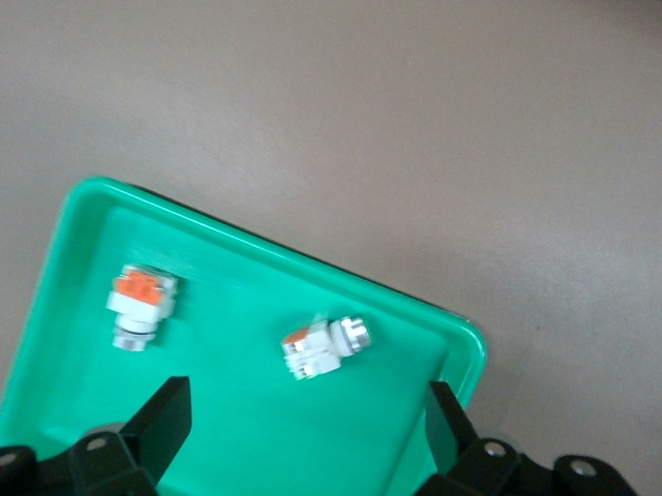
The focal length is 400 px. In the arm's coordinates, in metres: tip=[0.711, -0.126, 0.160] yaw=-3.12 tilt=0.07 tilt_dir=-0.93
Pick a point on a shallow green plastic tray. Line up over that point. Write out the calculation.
Shallow green plastic tray: pixel (93, 202)
Where the gripper would land: (326, 334)
Gap right in the picture: about -0.178 m
Gap up in the picture: about 0.100 m
Picture right, in the arm's axes = (cos(yaw), sin(yaw)) = (cos(-3.12), sin(-3.12)) = (-1.000, -0.022)
Picture up, in the arm's axes = (-sin(yaw), cos(yaw)) = (0.022, -1.000)
Move = gap right * picture right + gap up * picture up = -0.178 * (-1.000, -0.022) + 0.100 * (0.022, -1.000) = (0.180, -0.096) m
Target = tip + move = (0.711, -0.126) + (0.180, -0.096) = (0.891, -0.222) m
Distance to move = sqrt(0.180^2 + (-0.096)^2) = 0.204 m
Lined up before moving (within 0.02 m)? 0.204 >= 0.02, so no
